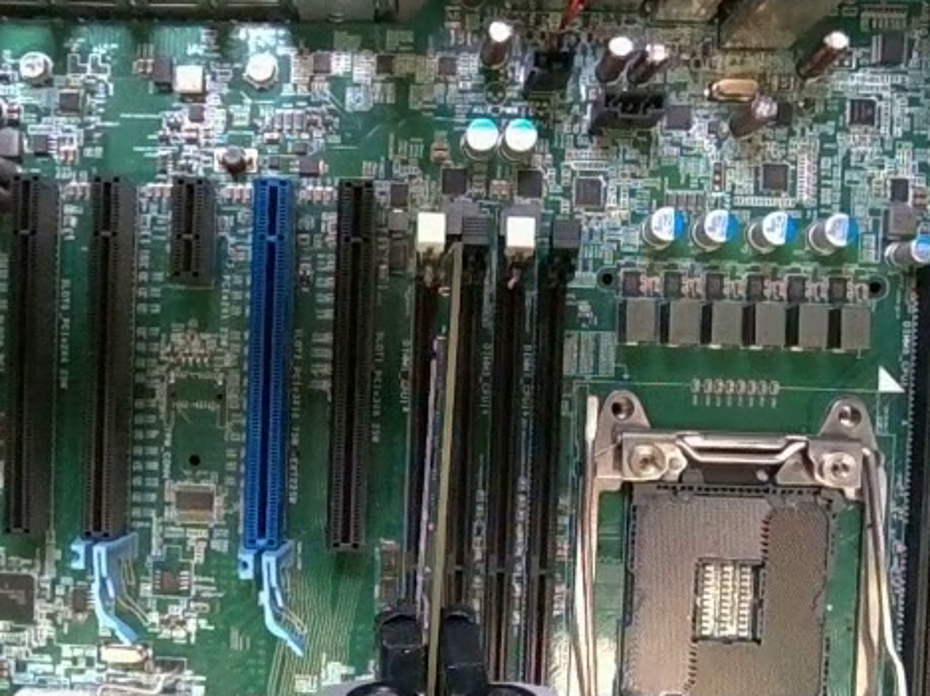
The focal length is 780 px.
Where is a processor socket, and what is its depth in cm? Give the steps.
Position in the image: (732, 566)
Edges: (577, 554), (882, 563)
Apparent size = √((882 − 577)² + (563 − 554)²) = 305 px
Actual size ≈ 7.6 cm
Distance from the camera = focal length × actual size ÷ apparent size = 780 × 7.6 ÷ 305 = 19.4 cm
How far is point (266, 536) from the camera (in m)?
0.188
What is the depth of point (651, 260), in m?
0.194
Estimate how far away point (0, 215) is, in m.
0.199
